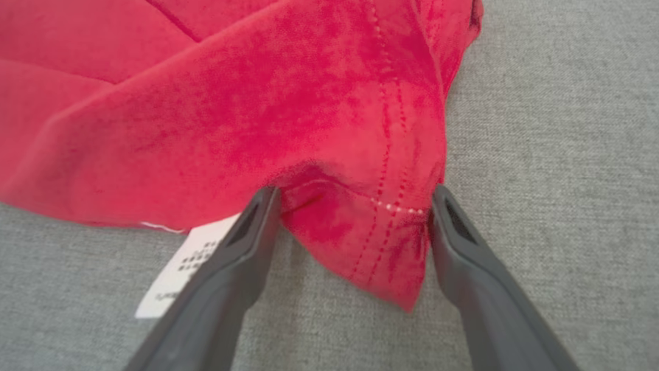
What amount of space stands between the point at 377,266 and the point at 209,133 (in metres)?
0.07

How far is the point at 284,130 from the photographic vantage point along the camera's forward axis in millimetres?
120

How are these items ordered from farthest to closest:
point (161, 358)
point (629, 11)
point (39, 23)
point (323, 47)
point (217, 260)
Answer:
1. point (39, 23)
2. point (629, 11)
3. point (323, 47)
4. point (217, 260)
5. point (161, 358)

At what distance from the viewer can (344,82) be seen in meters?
0.12

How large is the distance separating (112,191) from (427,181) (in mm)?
112

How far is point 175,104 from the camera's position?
123mm

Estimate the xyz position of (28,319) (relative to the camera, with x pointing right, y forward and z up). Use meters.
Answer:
(-0.102, 0.129, -0.046)

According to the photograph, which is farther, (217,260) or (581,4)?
(581,4)

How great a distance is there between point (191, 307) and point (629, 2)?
220 mm

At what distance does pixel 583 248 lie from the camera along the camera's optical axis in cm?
10.0

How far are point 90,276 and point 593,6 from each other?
0.789ft

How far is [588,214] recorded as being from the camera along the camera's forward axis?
10.5 cm

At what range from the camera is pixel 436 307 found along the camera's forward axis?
10.1 centimetres

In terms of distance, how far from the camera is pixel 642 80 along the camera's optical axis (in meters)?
0.13

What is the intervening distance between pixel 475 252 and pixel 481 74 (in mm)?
93

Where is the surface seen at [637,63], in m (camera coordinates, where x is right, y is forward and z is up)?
(0.125, 0.133, 0.050)

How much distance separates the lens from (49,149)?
0.13m

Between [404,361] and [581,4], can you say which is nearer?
[404,361]

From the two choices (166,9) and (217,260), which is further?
(166,9)

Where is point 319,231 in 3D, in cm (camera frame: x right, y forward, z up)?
(-0.3, 11.2, -1.4)

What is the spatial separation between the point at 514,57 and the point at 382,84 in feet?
0.24

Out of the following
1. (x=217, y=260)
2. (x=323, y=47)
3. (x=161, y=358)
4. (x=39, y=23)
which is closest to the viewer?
(x=161, y=358)

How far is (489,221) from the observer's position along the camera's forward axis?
0.11 m
